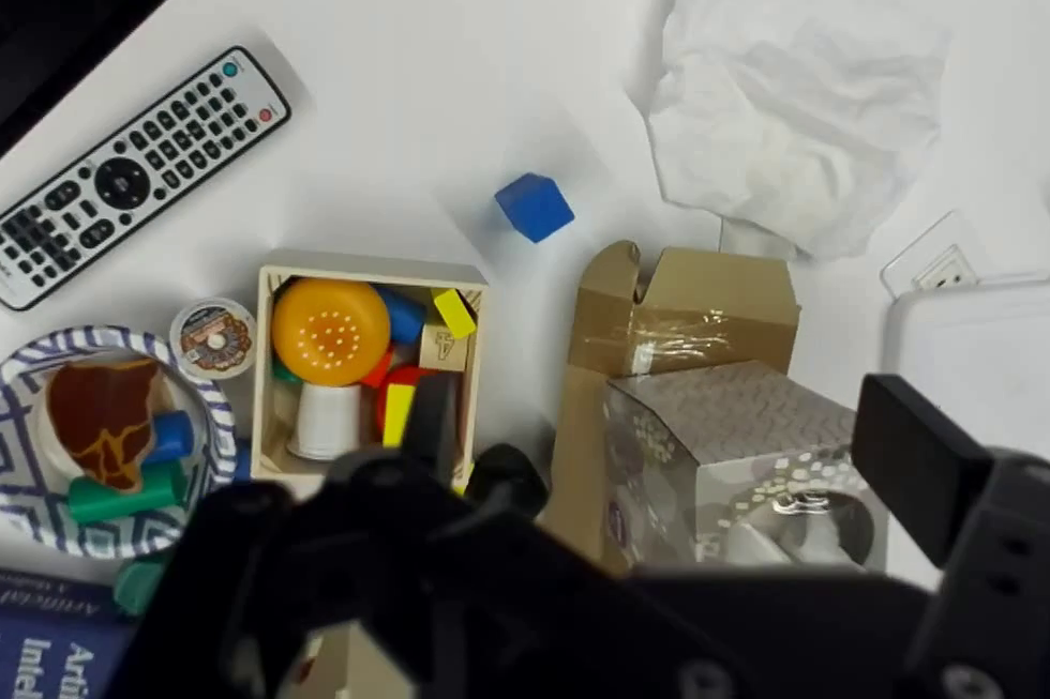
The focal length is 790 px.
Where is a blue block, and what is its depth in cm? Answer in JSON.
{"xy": [531, 199], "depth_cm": 44.7}
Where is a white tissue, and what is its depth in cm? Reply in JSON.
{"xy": [793, 114], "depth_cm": 51.8}
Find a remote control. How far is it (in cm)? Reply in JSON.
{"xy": [222, 111], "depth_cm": 44.3}
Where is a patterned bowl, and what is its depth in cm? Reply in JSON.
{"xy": [21, 472], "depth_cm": 47.9}
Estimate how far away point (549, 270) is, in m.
0.519
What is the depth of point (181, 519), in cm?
49.0
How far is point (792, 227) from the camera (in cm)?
53.6
